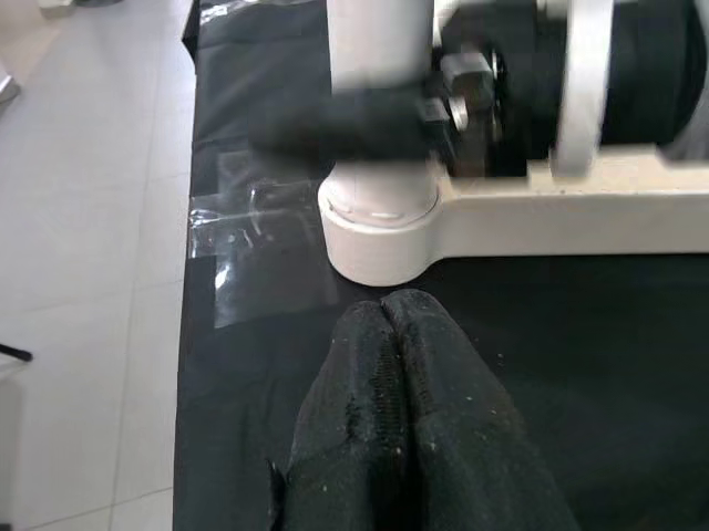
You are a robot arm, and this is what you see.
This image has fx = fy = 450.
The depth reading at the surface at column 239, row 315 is 26.9 cm.
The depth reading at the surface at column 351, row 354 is 7.4 cm.
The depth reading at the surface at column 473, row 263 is 27.9 cm.
